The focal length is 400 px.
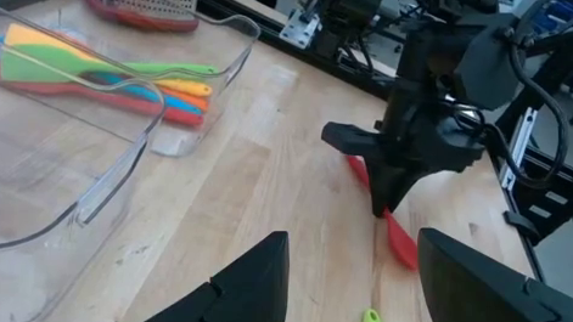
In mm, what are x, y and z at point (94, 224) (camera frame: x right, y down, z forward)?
(-150, 50, 317)

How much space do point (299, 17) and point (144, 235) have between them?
58.1cm

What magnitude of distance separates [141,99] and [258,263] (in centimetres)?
39.6

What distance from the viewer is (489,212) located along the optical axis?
0.555 meters

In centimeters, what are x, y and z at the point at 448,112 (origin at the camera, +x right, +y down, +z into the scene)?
(15.8, -4.7, 37.6)

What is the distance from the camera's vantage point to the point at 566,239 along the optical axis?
2279 mm

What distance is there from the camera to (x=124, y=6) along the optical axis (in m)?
0.550

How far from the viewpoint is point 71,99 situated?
0.412 metres

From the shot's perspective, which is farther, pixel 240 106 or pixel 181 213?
pixel 240 106

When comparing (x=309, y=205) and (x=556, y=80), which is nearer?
(x=309, y=205)

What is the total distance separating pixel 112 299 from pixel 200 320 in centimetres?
25.2

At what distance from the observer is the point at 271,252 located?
0.090 m

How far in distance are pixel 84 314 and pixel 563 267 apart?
248.1 centimetres

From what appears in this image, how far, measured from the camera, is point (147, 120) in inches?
16.89

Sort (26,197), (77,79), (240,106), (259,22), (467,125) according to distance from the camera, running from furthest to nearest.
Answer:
(259,22) > (240,106) > (77,79) > (467,125) > (26,197)

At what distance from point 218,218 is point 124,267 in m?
0.094

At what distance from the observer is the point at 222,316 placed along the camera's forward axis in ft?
0.202

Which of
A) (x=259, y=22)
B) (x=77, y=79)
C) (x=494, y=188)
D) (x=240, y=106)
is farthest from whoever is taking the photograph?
(x=259, y=22)

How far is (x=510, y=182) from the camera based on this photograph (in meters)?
0.638

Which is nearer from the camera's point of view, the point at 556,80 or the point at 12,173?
the point at 12,173

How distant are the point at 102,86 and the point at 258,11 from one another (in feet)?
1.396

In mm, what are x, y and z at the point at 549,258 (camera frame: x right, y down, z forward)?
(1459, 540, 2061)

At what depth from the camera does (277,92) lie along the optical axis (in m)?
0.582
